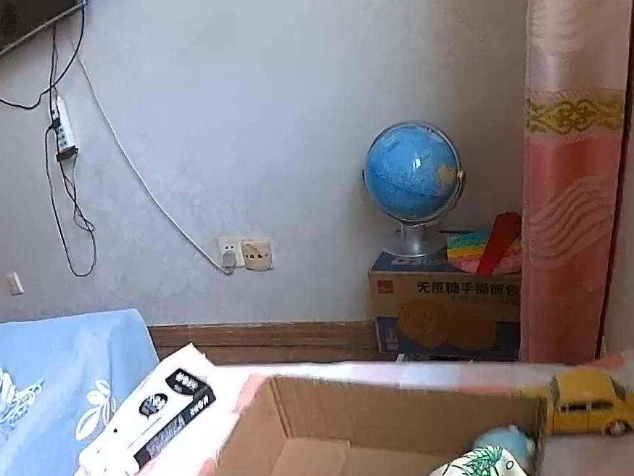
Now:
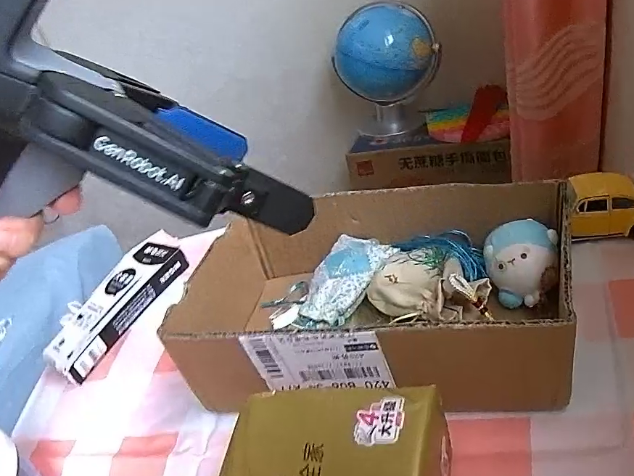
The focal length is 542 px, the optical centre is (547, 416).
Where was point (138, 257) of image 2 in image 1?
[169, 382]
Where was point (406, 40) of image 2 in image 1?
[433, 166]
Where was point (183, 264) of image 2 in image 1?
[210, 399]
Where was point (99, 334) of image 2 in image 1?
[134, 456]
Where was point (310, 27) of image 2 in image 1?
[345, 135]
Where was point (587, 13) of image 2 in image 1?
[601, 166]
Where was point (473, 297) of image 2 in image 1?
out of view
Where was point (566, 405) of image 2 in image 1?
out of view
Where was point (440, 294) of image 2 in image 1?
out of view
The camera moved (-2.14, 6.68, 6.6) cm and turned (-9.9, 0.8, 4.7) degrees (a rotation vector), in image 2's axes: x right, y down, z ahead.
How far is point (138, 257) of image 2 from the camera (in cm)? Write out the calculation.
In image 1: (169, 382)
Lens distortion: too large to triangulate
Estimated depth ≈ 37.8 cm
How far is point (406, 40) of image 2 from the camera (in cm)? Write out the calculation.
In image 1: (433, 166)
Lens distortion: too large to triangulate
Estimated depth ≈ 78.5 cm
